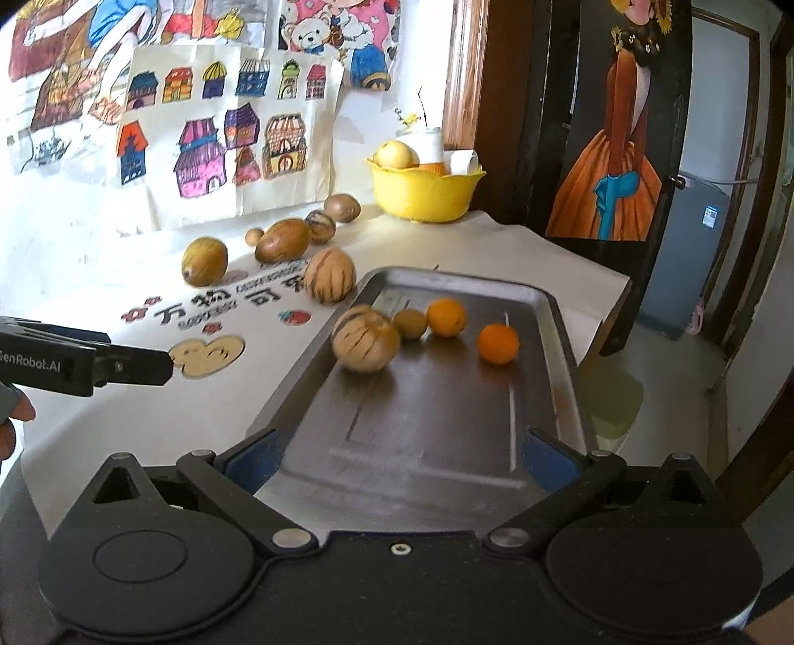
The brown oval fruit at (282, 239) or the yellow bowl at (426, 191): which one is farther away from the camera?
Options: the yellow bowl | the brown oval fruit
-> the yellow bowl
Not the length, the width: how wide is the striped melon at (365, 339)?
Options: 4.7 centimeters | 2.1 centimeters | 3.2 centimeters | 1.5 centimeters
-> 4.7 centimeters
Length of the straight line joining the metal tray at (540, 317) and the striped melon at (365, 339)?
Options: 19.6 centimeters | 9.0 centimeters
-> 19.6 centimeters
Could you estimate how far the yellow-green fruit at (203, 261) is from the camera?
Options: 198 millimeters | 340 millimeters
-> 340 millimeters
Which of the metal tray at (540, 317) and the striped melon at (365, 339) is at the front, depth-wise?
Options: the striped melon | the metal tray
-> the striped melon
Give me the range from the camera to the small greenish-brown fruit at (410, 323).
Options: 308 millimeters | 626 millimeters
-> 308 millimeters
